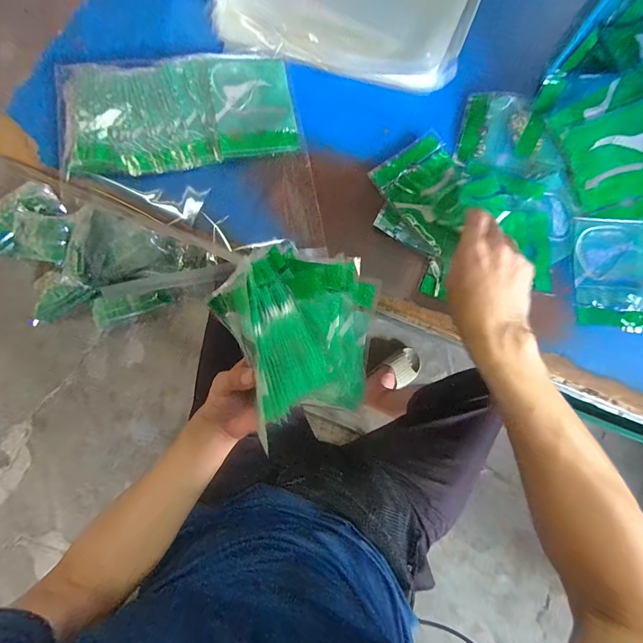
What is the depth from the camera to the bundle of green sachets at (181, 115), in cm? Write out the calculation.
Opposite edges: (63, 124), (293, 104)
Physical span parallel to the image plane ≈ 28.7 cm
Span in pixels = sqrt((293 - 63)^2 + (124 - 104)^2) = 231 px
Focal length ≈ 340 px
Depth = focal length * physical span / span in pixels = 340 * 28.7 / 231 = 42.2 cm
